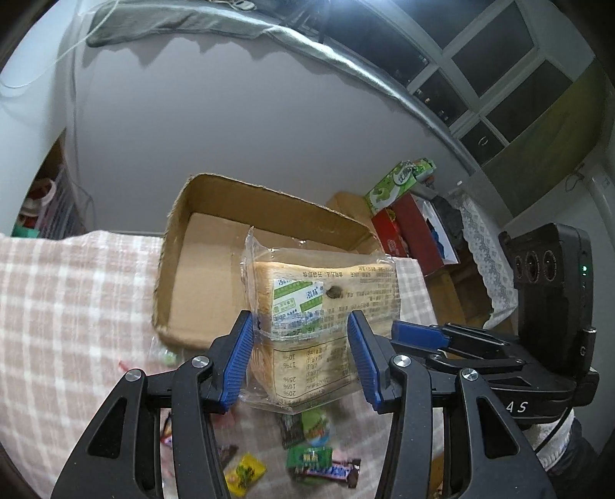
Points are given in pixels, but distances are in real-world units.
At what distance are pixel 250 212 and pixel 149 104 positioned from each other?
447 millimetres

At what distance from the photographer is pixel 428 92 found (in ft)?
4.026

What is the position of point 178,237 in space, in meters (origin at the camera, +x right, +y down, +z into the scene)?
(-0.131, -0.019, 0.223)

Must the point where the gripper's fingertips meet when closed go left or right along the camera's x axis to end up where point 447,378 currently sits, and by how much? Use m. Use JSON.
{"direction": "right", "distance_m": 0.055}

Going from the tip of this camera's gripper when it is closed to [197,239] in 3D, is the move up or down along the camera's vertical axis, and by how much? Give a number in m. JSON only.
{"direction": "up", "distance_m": 0.053}

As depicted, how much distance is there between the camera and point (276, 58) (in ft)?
1.291

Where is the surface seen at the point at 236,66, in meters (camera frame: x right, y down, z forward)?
(-0.147, -0.420, 0.388)

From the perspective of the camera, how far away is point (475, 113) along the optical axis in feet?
4.389

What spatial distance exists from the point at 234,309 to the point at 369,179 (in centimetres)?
80.8

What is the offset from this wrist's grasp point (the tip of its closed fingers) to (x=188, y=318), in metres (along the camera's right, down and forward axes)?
(-0.112, 0.028, 0.078)

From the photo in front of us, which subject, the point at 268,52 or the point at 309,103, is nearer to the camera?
the point at 268,52

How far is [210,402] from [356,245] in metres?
0.322

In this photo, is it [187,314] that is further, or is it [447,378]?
[187,314]

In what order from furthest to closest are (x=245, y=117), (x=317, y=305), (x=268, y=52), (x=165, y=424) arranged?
1. (x=245, y=117)
2. (x=268, y=52)
3. (x=165, y=424)
4. (x=317, y=305)

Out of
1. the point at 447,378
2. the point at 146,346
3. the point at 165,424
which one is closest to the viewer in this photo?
the point at 447,378

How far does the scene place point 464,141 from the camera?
160.0 centimetres

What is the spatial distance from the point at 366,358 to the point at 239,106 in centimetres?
60.4

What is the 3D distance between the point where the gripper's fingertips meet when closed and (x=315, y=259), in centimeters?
3.3

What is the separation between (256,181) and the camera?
0.752 m

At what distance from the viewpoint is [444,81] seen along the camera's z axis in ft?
3.690

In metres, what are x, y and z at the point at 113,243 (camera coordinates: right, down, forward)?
(-0.208, -0.013, 0.199)

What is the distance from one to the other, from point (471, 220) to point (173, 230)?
1.303 m

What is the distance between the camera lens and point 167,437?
0.447ft

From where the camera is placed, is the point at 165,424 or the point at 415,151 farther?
the point at 415,151

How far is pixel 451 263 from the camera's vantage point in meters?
0.728

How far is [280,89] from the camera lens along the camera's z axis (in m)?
0.472

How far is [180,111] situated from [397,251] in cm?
81.7
